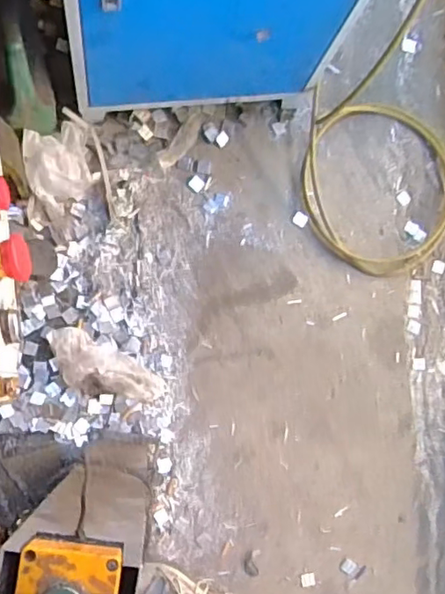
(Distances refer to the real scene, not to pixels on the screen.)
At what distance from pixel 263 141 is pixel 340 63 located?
27.1 centimetres

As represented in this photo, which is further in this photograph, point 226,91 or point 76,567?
point 226,91

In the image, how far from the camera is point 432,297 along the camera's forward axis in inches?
51.38

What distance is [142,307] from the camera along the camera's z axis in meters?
1.183

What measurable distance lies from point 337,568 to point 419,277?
0.659m

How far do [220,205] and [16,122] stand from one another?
0.428 m

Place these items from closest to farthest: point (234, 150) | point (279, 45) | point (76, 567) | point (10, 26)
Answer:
point (76, 567) < point (10, 26) < point (279, 45) < point (234, 150)

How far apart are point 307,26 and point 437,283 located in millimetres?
607

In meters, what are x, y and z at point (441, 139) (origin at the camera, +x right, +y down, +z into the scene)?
(0.472, -0.328, 1.337)

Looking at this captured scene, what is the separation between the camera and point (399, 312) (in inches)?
50.66

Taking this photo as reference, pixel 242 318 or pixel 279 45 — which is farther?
pixel 242 318

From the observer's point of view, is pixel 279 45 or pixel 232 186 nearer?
pixel 279 45

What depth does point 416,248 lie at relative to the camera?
1307 mm

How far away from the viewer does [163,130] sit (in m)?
1.240

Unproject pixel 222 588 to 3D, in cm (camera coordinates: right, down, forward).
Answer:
(0.1, 60.9, 111.4)

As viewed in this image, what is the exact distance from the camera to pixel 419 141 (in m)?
1.338

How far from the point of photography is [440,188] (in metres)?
1.329

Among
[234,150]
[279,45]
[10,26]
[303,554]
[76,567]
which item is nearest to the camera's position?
[76,567]

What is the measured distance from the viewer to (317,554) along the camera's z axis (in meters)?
1.157

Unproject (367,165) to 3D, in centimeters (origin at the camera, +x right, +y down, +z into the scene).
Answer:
(30.8, -27.2, 131.0)

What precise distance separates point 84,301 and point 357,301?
0.580 m

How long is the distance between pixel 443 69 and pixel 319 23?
50.1 centimetres

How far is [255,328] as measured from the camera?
1.228 m
